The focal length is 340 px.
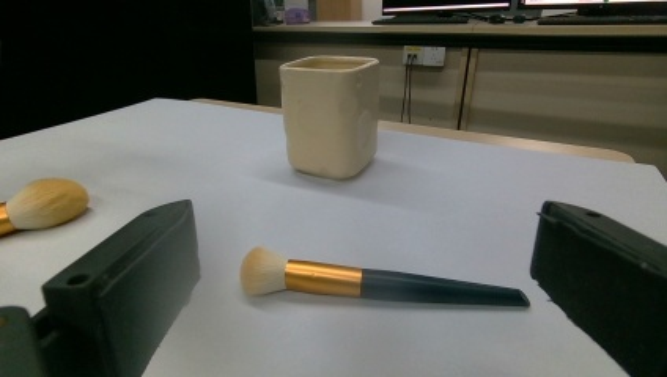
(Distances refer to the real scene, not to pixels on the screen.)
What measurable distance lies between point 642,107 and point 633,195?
1.228 meters

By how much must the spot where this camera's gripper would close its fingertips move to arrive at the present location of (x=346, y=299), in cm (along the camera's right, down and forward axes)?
(0.0, 6.1, 9.6)

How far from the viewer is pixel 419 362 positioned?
0.559 ft

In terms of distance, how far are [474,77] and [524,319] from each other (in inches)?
55.53

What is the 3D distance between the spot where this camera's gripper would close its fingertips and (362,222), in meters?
0.171

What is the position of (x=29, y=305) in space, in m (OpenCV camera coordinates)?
(-0.188, 0.073, 0.211)

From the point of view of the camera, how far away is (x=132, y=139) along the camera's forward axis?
47.7 cm

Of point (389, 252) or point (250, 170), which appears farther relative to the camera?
point (250, 170)

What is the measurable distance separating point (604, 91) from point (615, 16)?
337 millimetres

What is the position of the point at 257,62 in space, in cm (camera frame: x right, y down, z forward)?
(-40.5, -67.3, 182.3)

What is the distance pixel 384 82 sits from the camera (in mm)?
1566

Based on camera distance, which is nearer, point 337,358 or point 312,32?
point 337,358

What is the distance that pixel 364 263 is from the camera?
0.236 metres

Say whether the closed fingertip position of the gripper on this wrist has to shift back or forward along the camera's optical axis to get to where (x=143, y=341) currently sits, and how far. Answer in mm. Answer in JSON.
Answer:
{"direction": "back", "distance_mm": 47}

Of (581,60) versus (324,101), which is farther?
(581,60)

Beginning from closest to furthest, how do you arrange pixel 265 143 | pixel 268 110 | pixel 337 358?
pixel 337 358 < pixel 265 143 < pixel 268 110

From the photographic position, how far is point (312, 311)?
0.656 ft

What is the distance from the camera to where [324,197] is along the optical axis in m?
0.320

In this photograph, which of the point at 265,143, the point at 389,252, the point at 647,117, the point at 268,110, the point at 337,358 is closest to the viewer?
the point at 337,358

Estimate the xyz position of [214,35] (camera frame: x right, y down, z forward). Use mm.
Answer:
(-495, -639, 1425)

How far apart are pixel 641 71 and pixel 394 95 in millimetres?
871

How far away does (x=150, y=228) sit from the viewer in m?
0.072

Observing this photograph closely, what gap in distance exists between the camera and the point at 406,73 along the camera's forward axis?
1.505 m

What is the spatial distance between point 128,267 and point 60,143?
54.3cm

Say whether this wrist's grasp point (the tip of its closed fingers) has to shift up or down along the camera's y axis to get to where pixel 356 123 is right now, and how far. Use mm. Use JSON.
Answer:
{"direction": "up", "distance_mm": 67}

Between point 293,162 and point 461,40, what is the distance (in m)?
1.014

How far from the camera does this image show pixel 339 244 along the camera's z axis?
10.06 inches
